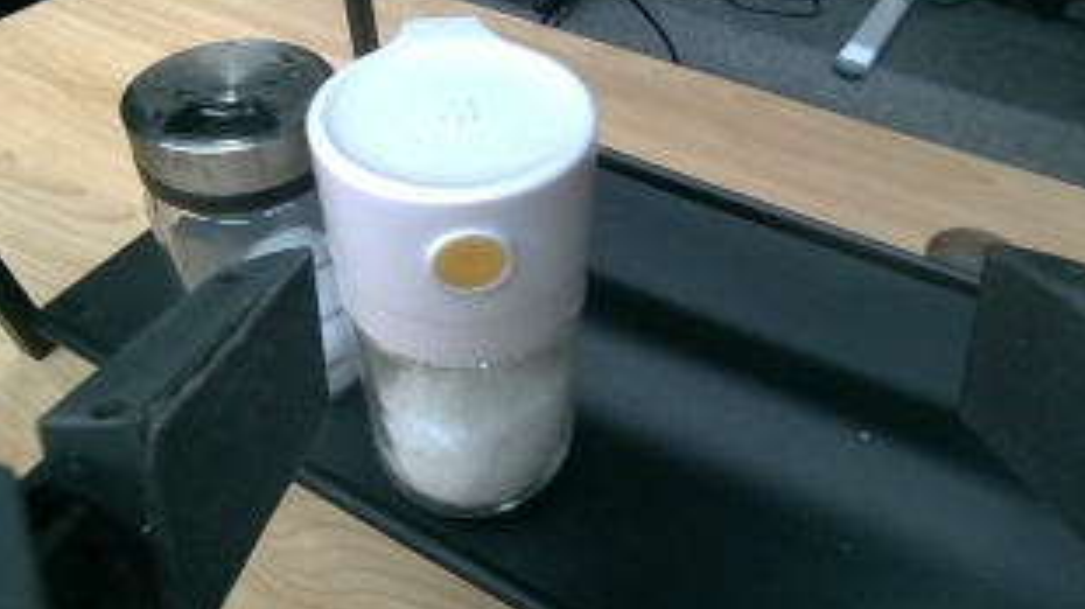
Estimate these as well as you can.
- i wonder if the white-capped shaker seen at column 453, row 267 is wider than 1 inch
Return a boolean.
= True
- If I'm looking through this camera, how far away is the white-capped shaker seen at column 453, row 267? I need it in inches. Number only.
= 5.8
